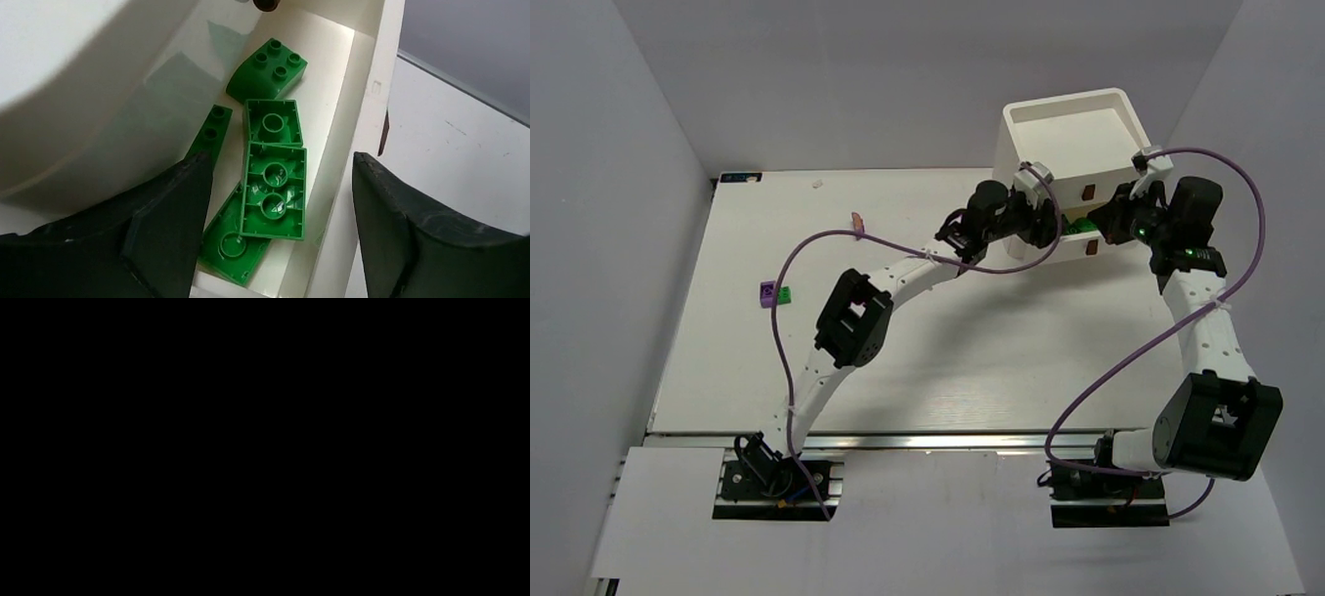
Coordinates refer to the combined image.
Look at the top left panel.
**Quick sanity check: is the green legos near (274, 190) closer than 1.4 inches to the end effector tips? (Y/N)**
N

